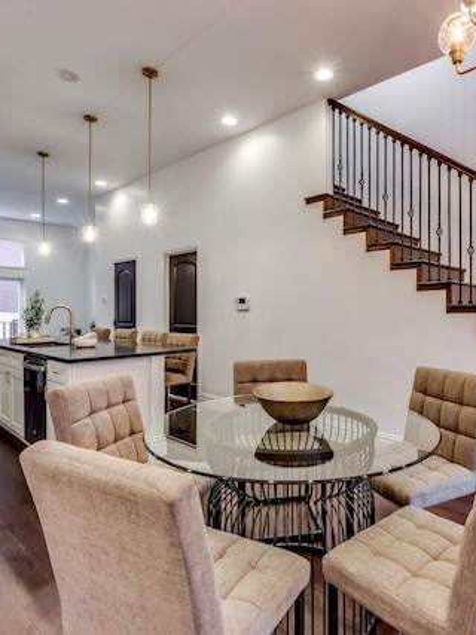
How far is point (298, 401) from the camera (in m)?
1.940
